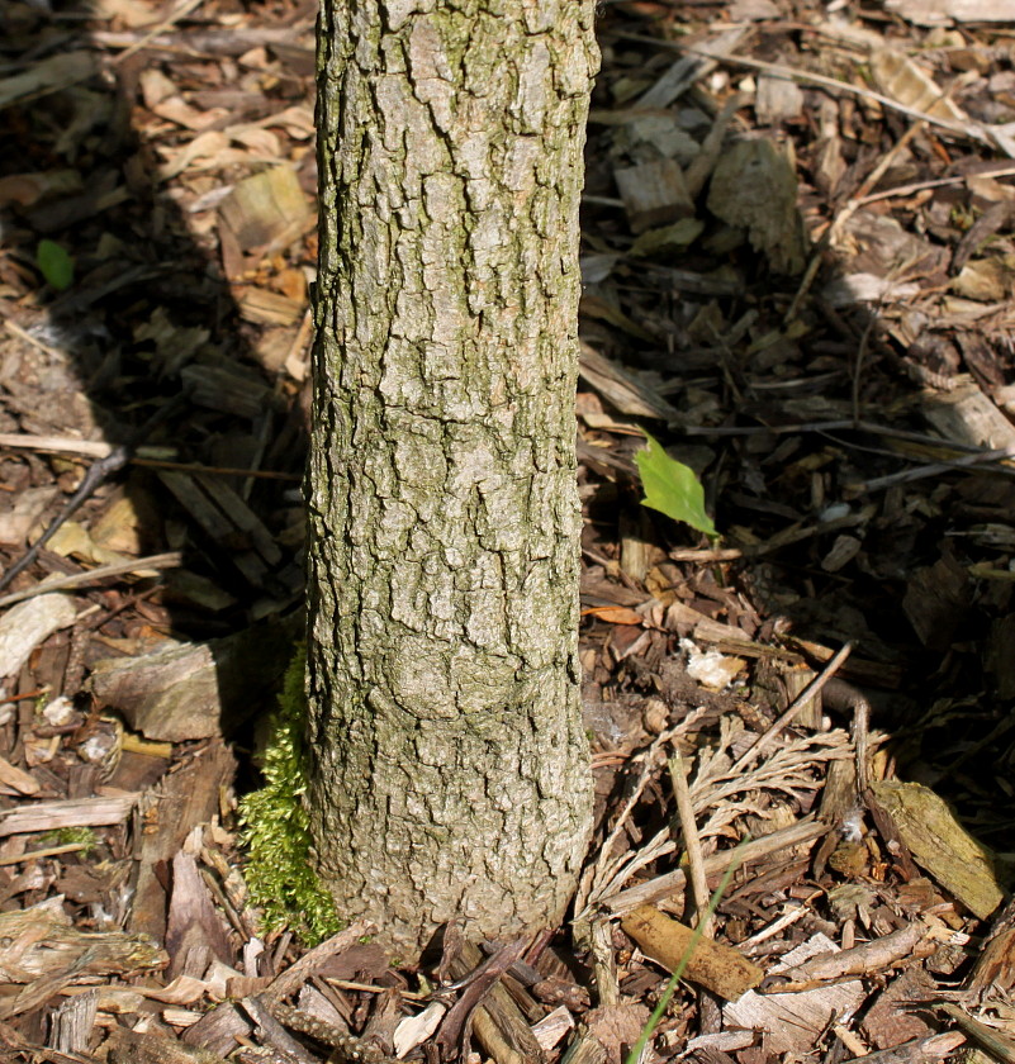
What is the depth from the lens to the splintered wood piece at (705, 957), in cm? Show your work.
Opposite edges: (622, 918), (753, 988)
True size parallel to the image plane ≈ 34.3 cm
Size in the image = √((753 - 622)² + (988 - 918)²) = 149 px
Focal length ≈ 1030 px
Depth = focal length × true size / size in the image = 1030 × 34.3 / 149 = 237.1 cm
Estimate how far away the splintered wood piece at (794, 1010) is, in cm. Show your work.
Opposite edges: (729, 1026), (832, 940)
True size parallel to the image plane ≈ 29.9 cm
Size in the image = √((832 - 729)² + (1026 - 940)²) = 134 px
Depth = focal length × true size / size in the image = 1030 × 29.9 / 134 = 229.8 cm
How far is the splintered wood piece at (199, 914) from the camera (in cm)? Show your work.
Opposite edges: (190, 853), (200, 979)
True size parallel to the image plane ≈ 30.1 cm
Size in the image = √((200 - 190)² + (979 - 853)²) = 126 px
Depth = focal length × true size / size in the image = 1030 × 30.1 / 126 = 246.1 cm
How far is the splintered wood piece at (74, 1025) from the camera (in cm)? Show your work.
Opposite edges: (79, 993), (68, 1053)
True size parallel to the image plane ≈ 13.2 cm
Size in the image = √((79 - 68)² + (1053 - 993)²) = 61 px
Depth = focal length × true size / size in the image = 1030 × 13.2 / 61 = 222.9 cm
